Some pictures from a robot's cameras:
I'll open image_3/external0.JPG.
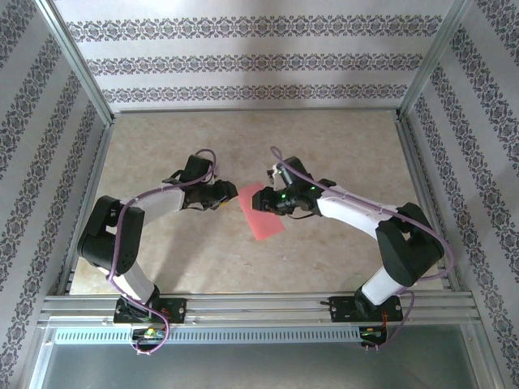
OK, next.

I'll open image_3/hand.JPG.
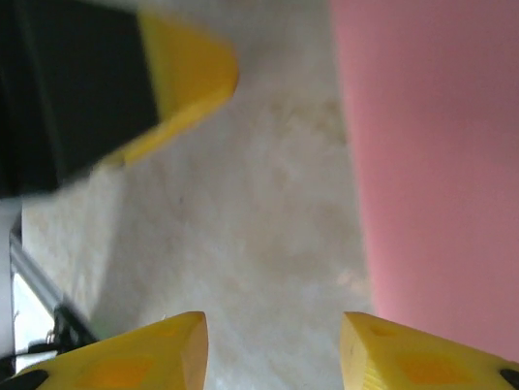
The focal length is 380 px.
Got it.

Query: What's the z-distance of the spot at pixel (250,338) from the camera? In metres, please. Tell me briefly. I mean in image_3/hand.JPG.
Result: Maybe 0.250 m.
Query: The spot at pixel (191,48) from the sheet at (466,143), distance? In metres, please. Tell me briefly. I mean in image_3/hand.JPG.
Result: Looks like 0.110 m.
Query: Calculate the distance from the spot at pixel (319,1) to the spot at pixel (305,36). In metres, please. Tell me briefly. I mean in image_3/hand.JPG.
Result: About 0.018 m, straight-line.
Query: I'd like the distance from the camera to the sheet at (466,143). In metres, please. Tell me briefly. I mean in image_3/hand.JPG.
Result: 0.148 m or so.
